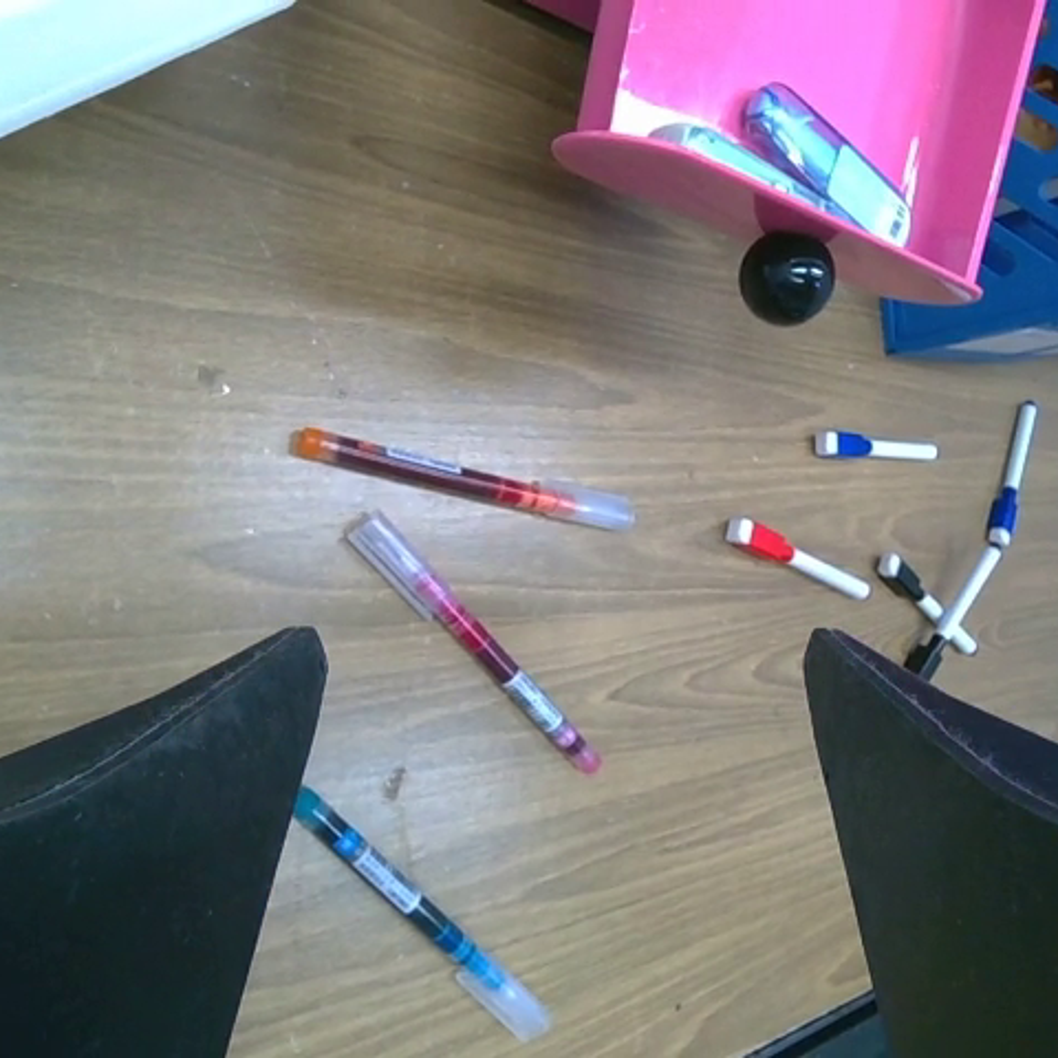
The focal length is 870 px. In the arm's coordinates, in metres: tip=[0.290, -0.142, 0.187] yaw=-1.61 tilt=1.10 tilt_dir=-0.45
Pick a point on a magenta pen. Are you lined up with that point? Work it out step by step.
Magenta pen: at (375, 534)
Spot straight below the gripper: (260, 630)
Gap right in the image: about 0.038 m
Gap up in the image: about 0.034 m
Image right, in the arm's axes = (cos(yaw), sin(yaw)) = (cos(-1.61), sin(-1.61)) = (-0.039, -0.999)
Image up, in the arm's axes = (-sin(yaw), cos(yaw)) = (0.999, -0.039)
Move = gap right * image right + gap up * image up = 0.038 * (-0.039, -0.999) + 0.034 * (0.999, -0.039) = (0.032, -0.039) m
Target = tip + move = (0.290, -0.142) + (0.032, -0.039) = (0.322, -0.181) m
Distance to move = sqrt(0.032^2 + (-0.039)^2) = 0.050 m
Lined up (within 0.02 m)? 0.050 >= 0.02, so no
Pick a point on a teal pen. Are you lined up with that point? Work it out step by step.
Teal pen: at (483, 975)
Spot straight below the gripper: (260, 630)
Gap right in the image: about 0.084 m
Gap up in the image: about -0.130 m
Image right, in the arm's axes = (cos(yaw), sin(yaw)) = (cos(-1.61), sin(-1.61)) = (-0.039, -0.999)
Image up, in the arm's axes = (-sin(yaw), cos(yaw)) = (0.999, -0.039)
Move = gap right * image right + gap up * image up = 0.084 * (-0.039, -0.999) + (-0.130) * (0.999, -0.039) = (-0.133, -0.079) m
Target = tip + move = (0.290, -0.142) + (-0.133, -0.079) = (0.157, -0.221) m
Distance to move = sqrt((-0.133)^2 + (-0.079)^2) = 0.155 m
Lined up (within 0.02 m)? 0.155 >= 0.02, so no
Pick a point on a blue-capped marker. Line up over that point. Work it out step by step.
Blue-capped marker: at (836, 441)
Spot straight below the gripper: (260, 630)
Gap right in the image: about 0.289 m
Gap up in the image: about 0.095 m
Image right, in the arm's axes = (cos(yaw), sin(yaw)) = (cos(-1.61), sin(-1.61)) = (-0.039, -0.999)
Image up, in the arm's axes = (-sin(yaw), cos(yaw)) = (0.999, -0.039)
Move = gap right * image right + gap up * image up = 0.289 * (-0.039, -0.999) + 0.095 * (0.999, -0.039) = (0.084, -0.292) m
Target = tip + move = (0.290, -0.142) + (0.084, -0.292) = (0.374, -0.434) m
Distance to move = sqrt(0.084^2 + (-0.292)^2) = 0.304 m
Lined up before moving (within 0.02 m)? 0.304 >= 0.02, so no
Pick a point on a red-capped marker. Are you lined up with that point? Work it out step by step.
Red-capped marker: at (748, 534)
Spot straight below the gripper: (260, 630)
Gap right in the image: about 0.222 m
Gap up in the image: about 0.043 m
Image right, in the arm's axes = (cos(yaw), sin(yaw)) = (cos(-1.61), sin(-1.61)) = (-0.039, -0.999)
Image up, in the arm's axes = (-sin(yaw), cos(yaw)) = (0.999, -0.039)
Move = gap right * image right + gap up * image up = 0.222 * (-0.039, -0.999) + 0.043 * (0.999, -0.039) = (0.034, -0.223) m
Target = tip + move = (0.290, -0.142) + (0.034, -0.223) = (0.324, -0.365) m
Distance to move = sqrt(0.034^2 + (-0.223)^2) = 0.226 m
Lined up (within 0.02 m)? 0.226 >= 0.02, so no
